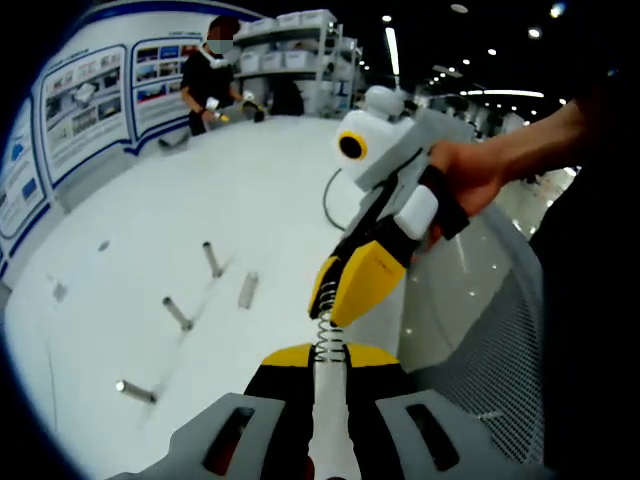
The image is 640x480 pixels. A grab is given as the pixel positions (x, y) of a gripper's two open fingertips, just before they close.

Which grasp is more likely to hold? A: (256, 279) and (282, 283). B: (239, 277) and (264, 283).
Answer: B

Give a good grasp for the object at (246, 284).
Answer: [[237, 285], [261, 289]]

